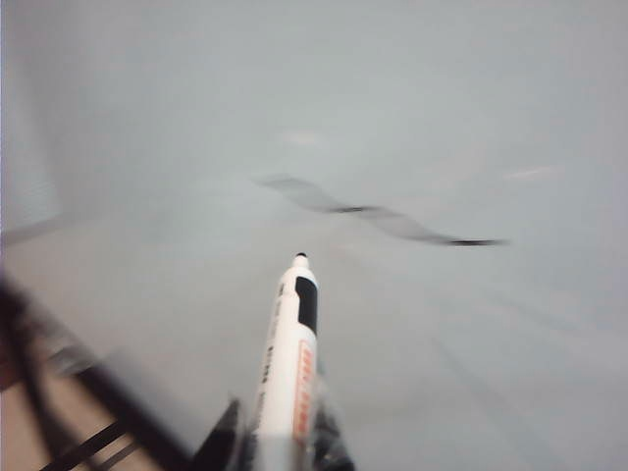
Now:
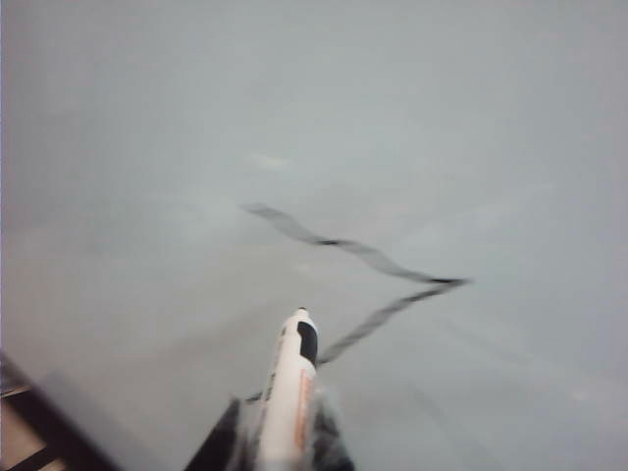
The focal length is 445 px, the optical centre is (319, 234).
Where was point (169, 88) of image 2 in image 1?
[205, 72]
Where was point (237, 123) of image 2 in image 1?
[273, 101]
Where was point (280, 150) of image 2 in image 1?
[317, 126]
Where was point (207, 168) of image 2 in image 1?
[246, 149]
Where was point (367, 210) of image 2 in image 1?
[409, 181]
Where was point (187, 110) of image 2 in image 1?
[224, 92]
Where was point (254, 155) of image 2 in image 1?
[292, 132]
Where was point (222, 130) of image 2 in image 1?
[259, 109]
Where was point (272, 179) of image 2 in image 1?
[310, 155]
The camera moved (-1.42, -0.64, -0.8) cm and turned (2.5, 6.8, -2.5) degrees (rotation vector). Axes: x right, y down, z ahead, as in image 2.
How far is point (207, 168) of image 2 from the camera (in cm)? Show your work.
Same point in image 1: (246, 149)
Lens distortion: small
With the camera's turn undone = (246, 149) rotated by (-2.5, -6.8, 2.5) degrees = (195, 163)
Disparity in x = 195 - 207 = -12 px
Pixels from centre = 195 - 319 = -124 px
Depth = (focal length · move right - pixels from centre · move ahead) / disparity = (445 · (-1.42) - (-124) · (-0.8)) / (-12) = (-631.9 - 99.2) / (-12) = -731.1 / (-12) = 60.9 cm
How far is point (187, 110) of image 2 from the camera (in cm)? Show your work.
Same point in image 1: (224, 92)
Lens distortion: small
With the camera's turn undone = (224, 92) rotated by (-2.5, -6.8, 2.5) degrees = (175, 104)
Disparity in x = 175 - 187 = -12 px
Pixels from centre = 175 - 319 = -144 px
Depth = (focal length · move right - pixels from centre · move ahead) / disparity = (445 · (-1.42) - (-144) · (-0.8)) / (-12) = (-631.9 - 115.2) / (-12) = -747.1 / (-12) = 62.3 cm
